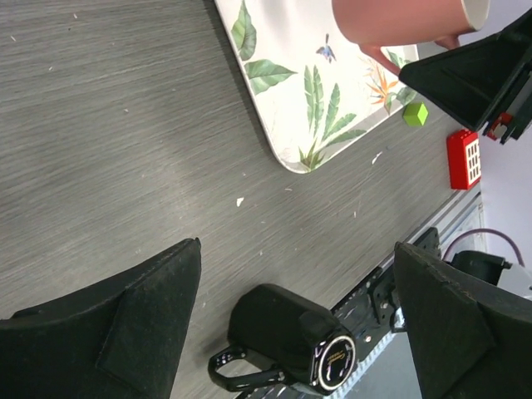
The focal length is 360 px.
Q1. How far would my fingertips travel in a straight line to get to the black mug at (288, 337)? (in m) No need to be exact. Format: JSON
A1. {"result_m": 0.19}

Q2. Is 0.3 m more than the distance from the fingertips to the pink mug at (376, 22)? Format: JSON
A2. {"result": true}

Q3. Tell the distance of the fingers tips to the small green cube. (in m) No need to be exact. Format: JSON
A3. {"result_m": 0.45}

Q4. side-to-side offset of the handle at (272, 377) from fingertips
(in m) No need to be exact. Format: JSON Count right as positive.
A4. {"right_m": -0.02}

